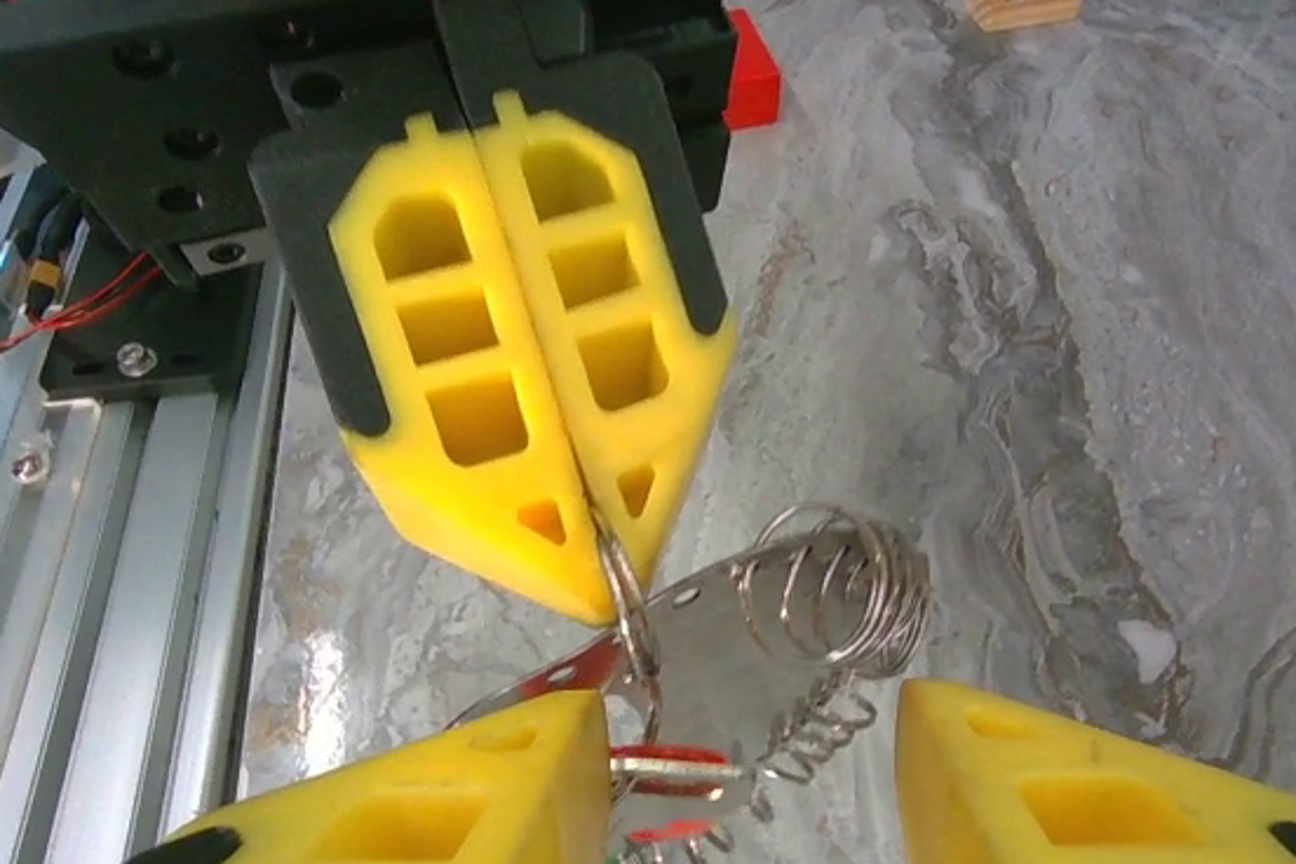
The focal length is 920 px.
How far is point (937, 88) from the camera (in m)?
0.494
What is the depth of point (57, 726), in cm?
27.7
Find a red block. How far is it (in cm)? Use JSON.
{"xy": [754, 99], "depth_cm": 45.4}
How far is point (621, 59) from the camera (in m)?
0.121
